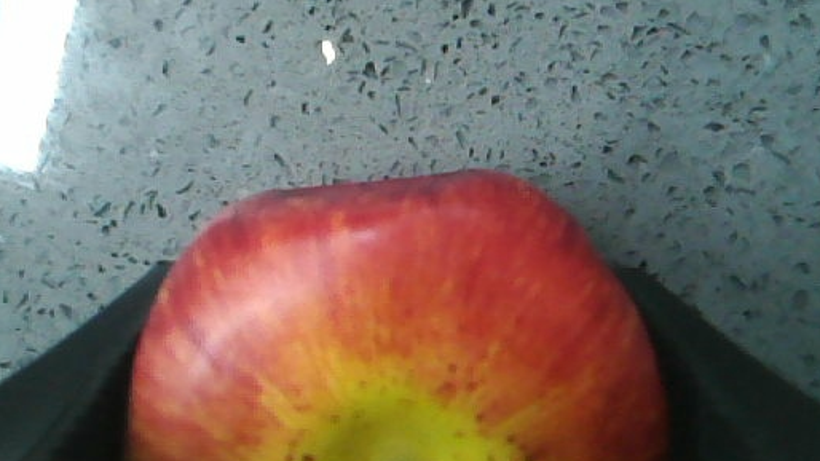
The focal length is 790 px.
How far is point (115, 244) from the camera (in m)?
0.15
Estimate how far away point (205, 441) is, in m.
0.09
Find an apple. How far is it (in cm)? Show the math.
Location: (396, 356)
Edge pixels: (137, 351), (653, 351)
Size in the image = 653 - 137 = 516 px
True size ≈ 6.2 cm
Distance from the camera = focal length · true size / size in the image = 790 · 6.2 / 516 = 9.5 cm
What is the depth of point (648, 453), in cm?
9.2
